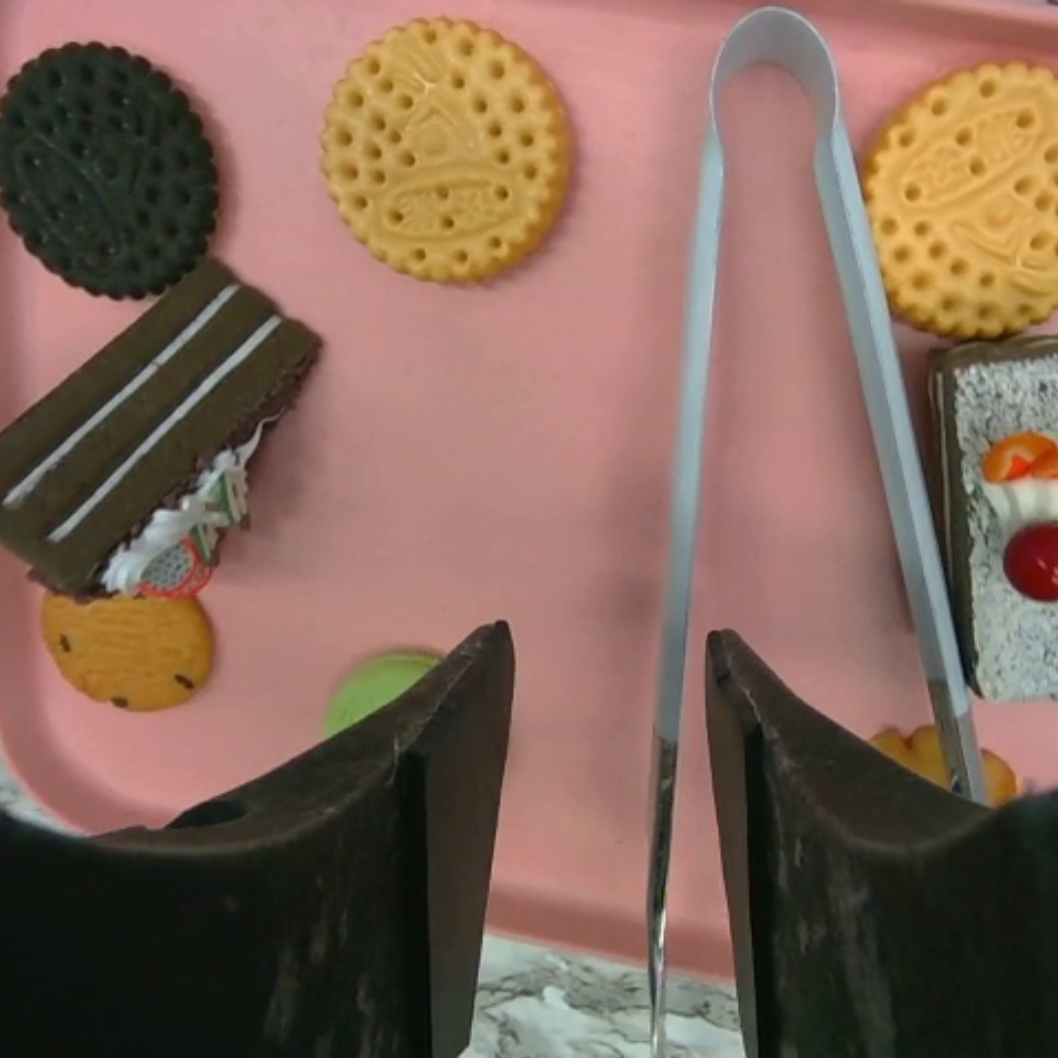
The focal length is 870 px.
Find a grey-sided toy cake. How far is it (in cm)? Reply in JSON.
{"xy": [1021, 406], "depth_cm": 14.4}
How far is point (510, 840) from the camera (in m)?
0.22
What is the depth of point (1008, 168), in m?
0.15
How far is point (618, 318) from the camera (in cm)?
18.1
